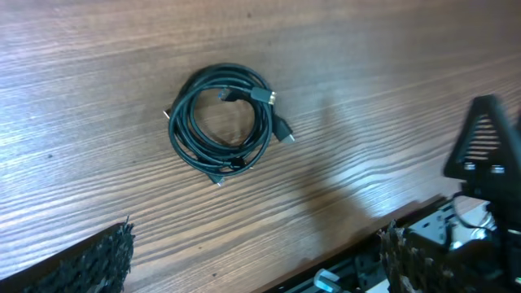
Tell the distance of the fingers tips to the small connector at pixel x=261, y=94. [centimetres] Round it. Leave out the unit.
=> 20
